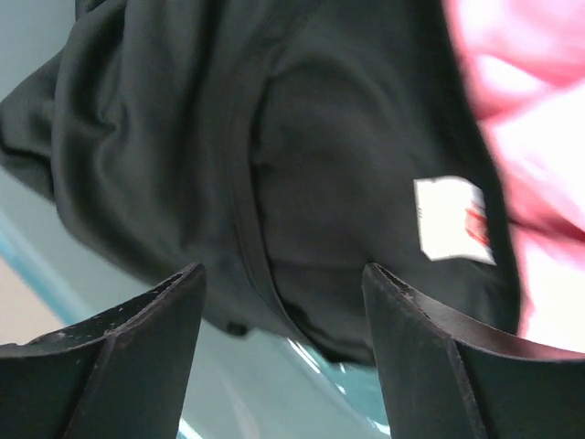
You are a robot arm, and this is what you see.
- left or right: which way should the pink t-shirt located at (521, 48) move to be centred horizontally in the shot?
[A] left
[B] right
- A
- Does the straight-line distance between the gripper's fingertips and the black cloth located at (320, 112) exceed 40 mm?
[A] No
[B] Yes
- B
